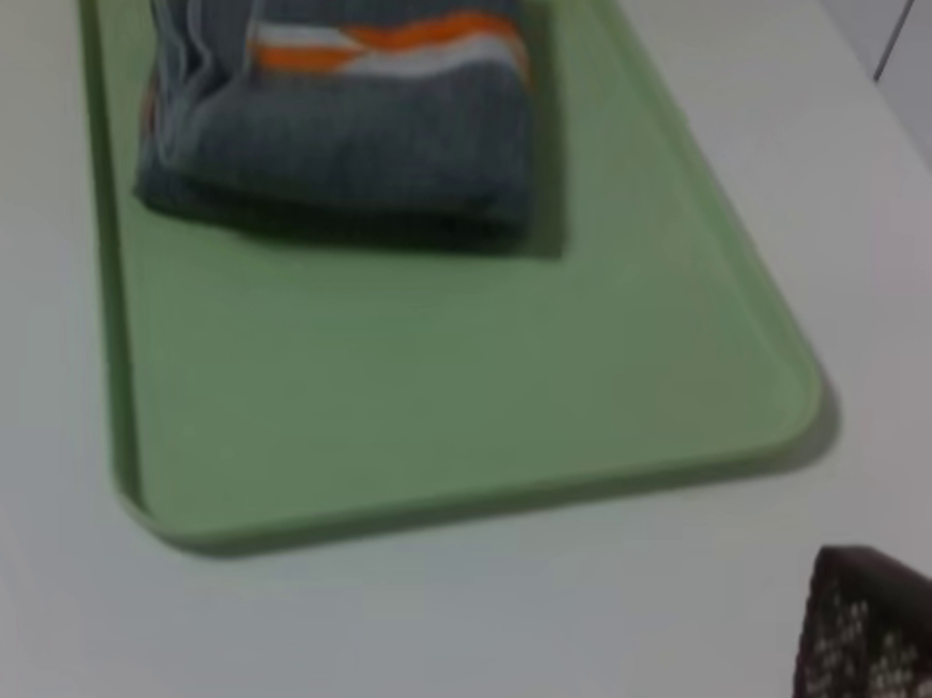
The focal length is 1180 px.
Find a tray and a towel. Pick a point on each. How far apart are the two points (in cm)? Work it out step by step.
Tray: at (305, 390), depth ≈ 45.8 cm
Towel: at (340, 88), depth ≈ 48.8 cm
Difference across the image ≈ 12.4 cm
Depth difference = 48.8 - 45.8 = 3.0 cm
Total distance = √(difference across the image² + depth difference²) = √(12.4² + 3.0²) = 12.8 cm
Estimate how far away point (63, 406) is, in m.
0.455
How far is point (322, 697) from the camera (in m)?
0.383
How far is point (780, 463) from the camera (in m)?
0.436
